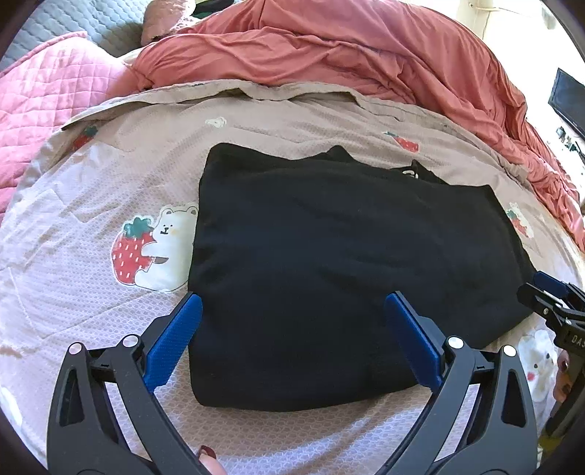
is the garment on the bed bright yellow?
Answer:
no, it's black
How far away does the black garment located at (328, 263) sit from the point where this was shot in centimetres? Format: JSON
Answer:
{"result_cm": 14.8}
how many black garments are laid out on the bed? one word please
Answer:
one
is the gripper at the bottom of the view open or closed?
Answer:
it's open
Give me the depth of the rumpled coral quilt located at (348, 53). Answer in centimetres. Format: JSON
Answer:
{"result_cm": 38.1}
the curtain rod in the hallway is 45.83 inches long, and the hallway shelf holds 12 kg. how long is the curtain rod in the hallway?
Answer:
the curtain rod in the hallway is 45.83 inches long.
